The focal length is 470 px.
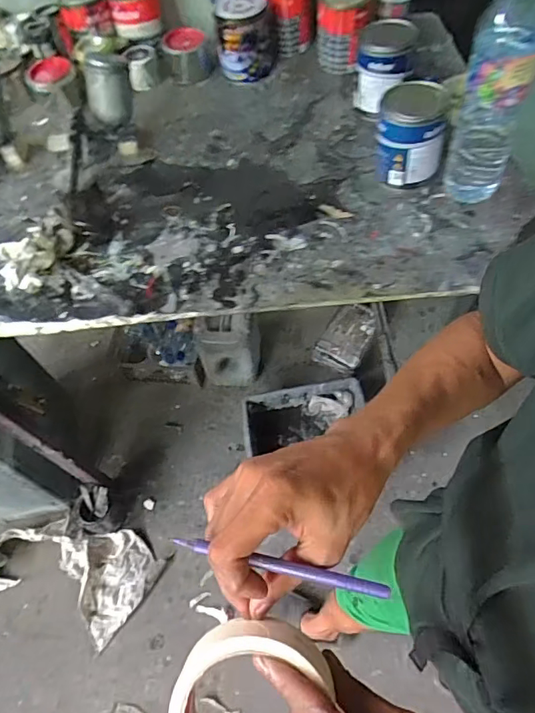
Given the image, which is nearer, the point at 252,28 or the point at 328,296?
the point at 328,296

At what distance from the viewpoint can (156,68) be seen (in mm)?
1033

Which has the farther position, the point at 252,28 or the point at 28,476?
the point at 28,476

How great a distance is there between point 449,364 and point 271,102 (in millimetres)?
825

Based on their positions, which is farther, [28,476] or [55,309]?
[28,476]

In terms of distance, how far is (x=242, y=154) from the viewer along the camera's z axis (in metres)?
0.918

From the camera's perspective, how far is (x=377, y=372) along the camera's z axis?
1653 mm

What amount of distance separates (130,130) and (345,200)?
0.453 meters

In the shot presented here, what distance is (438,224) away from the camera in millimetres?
774

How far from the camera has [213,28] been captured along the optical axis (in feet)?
3.157

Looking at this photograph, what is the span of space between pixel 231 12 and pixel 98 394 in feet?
3.990

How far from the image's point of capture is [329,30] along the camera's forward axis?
95.7cm

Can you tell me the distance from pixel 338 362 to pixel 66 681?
1205 mm

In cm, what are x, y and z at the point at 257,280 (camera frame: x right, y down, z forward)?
(-1.5, -11.9, 73.8)

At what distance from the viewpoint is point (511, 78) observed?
60.0 centimetres

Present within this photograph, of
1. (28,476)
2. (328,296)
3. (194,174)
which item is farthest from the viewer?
(28,476)

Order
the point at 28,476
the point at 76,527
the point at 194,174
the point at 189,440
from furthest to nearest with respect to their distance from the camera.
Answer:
1. the point at 189,440
2. the point at 76,527
3. the point at 28,476
4. the point at 194,174

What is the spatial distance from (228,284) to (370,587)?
538mm

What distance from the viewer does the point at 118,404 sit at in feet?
5.542

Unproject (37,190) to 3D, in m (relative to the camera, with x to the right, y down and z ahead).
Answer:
(-0.438, -0.316, 0.911)

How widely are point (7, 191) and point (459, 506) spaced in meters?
0.938

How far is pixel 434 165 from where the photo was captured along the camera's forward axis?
779mm

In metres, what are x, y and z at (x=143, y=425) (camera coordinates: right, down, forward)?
(-0.433, 0.242, 1.671)
